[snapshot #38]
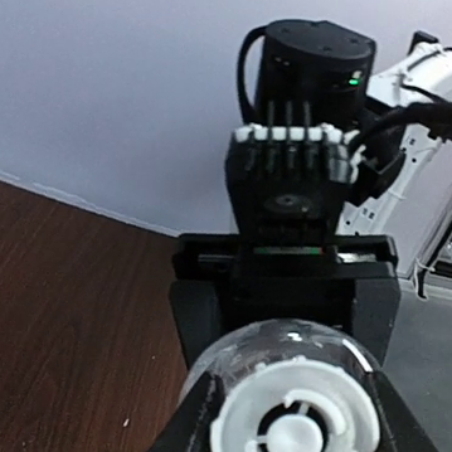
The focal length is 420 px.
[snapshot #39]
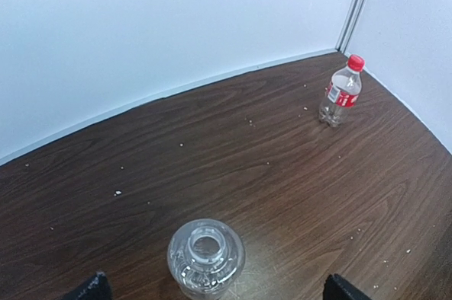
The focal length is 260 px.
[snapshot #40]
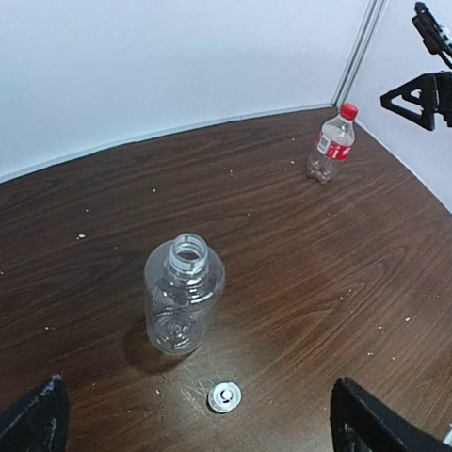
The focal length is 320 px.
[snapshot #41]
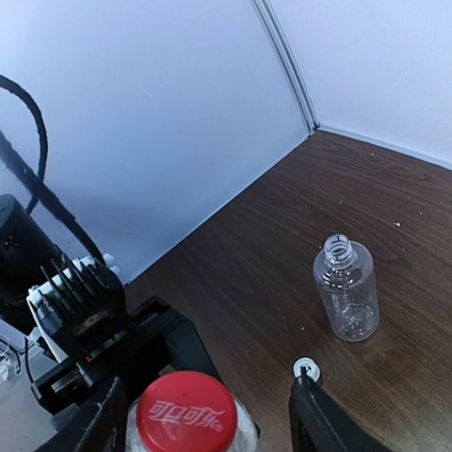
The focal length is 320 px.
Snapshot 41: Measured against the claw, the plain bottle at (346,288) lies right.
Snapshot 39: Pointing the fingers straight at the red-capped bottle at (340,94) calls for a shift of 9.0 inches right and 0.8 inches up.
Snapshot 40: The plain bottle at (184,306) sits 5.8 inches from the gripper's fingertips.
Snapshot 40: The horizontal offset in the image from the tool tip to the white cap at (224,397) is 1.0 inches right.
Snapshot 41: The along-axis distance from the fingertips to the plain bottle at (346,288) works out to 7.4 inches.
